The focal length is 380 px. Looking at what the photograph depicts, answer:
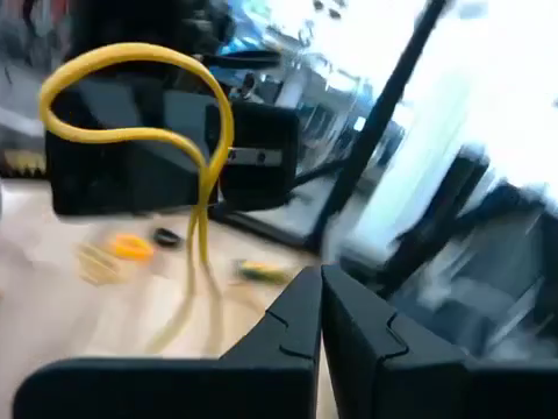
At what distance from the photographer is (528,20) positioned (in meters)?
3.44

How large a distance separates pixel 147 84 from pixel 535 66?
431.2cm

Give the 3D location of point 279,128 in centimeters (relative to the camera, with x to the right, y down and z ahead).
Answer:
(0.1, -4.7, 22.1)

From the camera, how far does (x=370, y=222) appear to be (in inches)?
171.20

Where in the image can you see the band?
[202,196]

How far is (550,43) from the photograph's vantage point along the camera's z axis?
3379 millimetres

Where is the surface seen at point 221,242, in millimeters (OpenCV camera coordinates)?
(-102, 59, 678)

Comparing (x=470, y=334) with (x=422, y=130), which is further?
(x=422, y=130)

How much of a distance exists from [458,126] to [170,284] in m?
4.09

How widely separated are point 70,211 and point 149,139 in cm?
5.9

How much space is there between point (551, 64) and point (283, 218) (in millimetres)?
3741

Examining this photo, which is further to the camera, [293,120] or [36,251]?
[36,251]

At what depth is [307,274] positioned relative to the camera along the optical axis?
3.87 inches

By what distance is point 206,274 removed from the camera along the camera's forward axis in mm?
519

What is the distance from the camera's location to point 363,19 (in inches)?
162.99

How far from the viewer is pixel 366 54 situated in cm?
421.4

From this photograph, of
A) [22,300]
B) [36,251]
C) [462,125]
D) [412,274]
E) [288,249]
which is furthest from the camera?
[462,125]

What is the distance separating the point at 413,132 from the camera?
411.0 cm
